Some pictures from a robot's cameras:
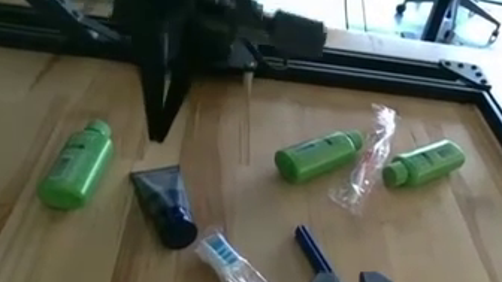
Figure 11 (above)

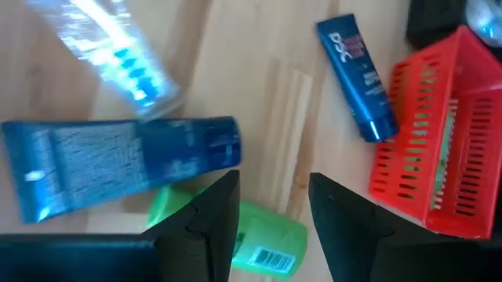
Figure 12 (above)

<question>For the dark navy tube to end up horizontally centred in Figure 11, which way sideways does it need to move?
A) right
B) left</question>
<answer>A</answer>
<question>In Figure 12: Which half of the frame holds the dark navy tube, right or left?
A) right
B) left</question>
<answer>A</answer>
